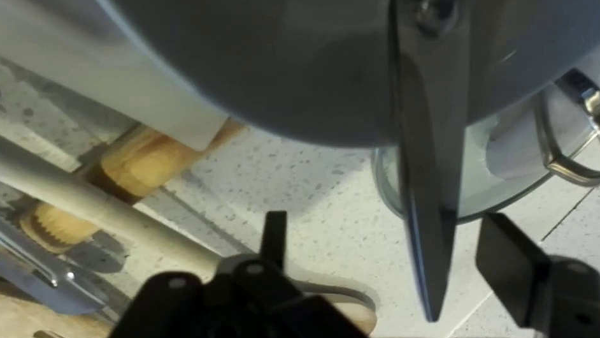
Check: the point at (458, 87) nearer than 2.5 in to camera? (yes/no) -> No.
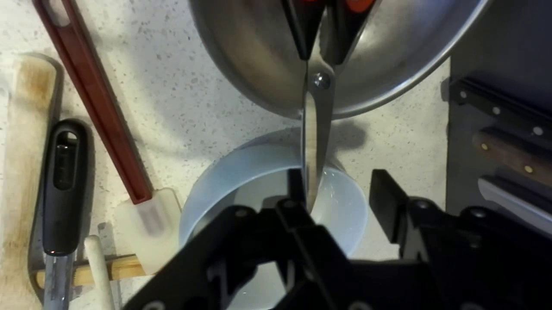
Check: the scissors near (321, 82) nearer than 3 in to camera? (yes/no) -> No.
